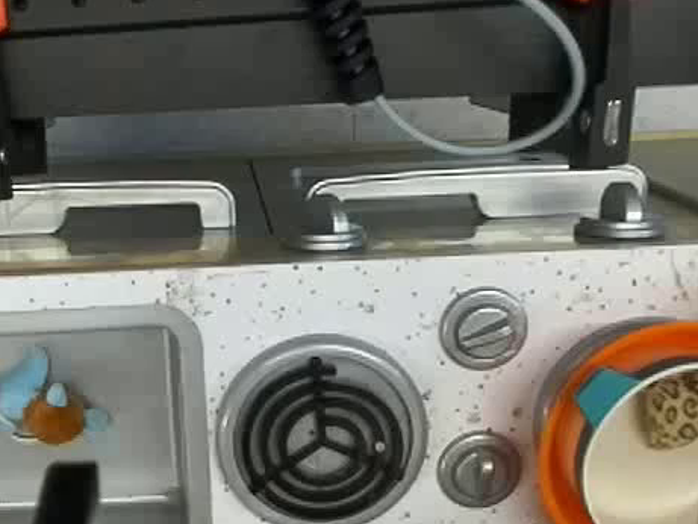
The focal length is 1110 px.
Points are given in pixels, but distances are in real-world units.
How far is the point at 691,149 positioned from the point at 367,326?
516 millimetres

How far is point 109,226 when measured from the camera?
0.796m

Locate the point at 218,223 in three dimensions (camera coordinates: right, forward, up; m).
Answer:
(-0.094, 0.797, 0.027)

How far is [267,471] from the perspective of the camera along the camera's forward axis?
0.729 meters

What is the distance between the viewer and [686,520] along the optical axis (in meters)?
0.690

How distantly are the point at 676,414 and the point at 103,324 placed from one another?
354 mm

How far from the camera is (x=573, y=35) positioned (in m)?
0.573

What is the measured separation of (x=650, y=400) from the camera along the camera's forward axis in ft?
2.210

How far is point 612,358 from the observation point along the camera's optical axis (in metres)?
0.683

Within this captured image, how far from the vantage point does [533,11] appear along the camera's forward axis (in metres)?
0.556

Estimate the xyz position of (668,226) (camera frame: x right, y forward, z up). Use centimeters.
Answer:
(20.7, 76.6, 2.1)

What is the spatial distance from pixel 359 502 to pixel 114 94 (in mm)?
328

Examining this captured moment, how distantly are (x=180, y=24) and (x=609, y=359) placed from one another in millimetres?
322

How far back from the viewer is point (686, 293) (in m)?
0.722

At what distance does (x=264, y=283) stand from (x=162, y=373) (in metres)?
0.128

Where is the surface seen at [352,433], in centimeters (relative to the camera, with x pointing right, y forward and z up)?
(0.1, 72.8, -11.3)

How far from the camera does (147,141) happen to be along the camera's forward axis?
1.255 meters

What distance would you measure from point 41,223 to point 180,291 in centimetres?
16.0
